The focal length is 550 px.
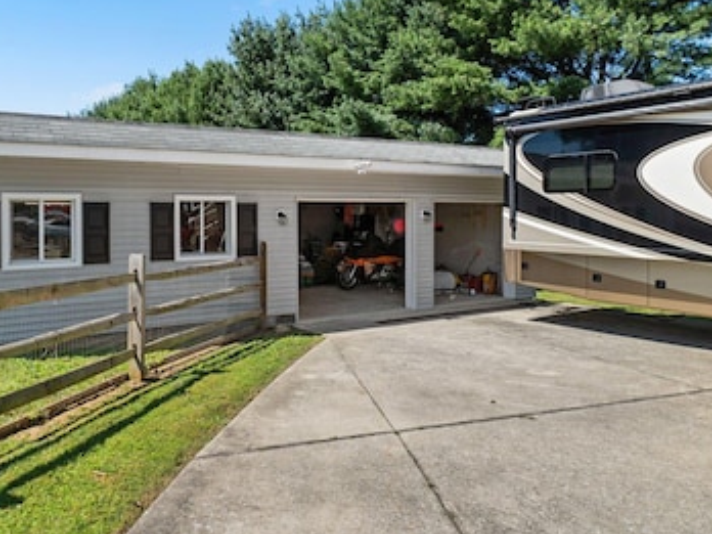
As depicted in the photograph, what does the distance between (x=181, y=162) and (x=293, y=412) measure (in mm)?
4379

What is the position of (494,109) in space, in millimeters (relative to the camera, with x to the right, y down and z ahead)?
(4445, -5377, 19339)

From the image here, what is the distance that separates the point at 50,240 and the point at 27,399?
13.7 ft

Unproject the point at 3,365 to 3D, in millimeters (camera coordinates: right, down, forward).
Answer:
(-4134, 1155, 5987)

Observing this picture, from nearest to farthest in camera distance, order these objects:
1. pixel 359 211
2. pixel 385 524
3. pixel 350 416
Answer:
pixel 385 524 → pixel 350 416 → pixel 359 211

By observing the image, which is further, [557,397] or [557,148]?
[557,148]

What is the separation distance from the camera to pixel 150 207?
7.92m

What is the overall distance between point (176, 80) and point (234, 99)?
8.92m

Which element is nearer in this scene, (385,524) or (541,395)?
(385,524)

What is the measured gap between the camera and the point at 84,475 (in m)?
3.29

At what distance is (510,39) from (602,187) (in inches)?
464

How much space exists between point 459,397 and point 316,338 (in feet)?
9.10

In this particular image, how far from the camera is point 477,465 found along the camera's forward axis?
3967 millimetres

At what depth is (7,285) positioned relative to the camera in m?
6.84

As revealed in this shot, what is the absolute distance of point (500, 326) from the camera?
9.10 meters

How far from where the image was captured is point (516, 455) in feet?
13.7

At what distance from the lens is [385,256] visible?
44.0 ft

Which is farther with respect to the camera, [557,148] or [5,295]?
[557,148]

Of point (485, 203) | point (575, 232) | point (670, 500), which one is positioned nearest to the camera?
point (670, 500)

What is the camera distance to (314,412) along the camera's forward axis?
483cm

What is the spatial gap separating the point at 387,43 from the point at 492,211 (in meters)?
11.8

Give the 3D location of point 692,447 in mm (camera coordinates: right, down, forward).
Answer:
(2319, 1246, 4580)

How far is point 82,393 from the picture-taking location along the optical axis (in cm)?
465
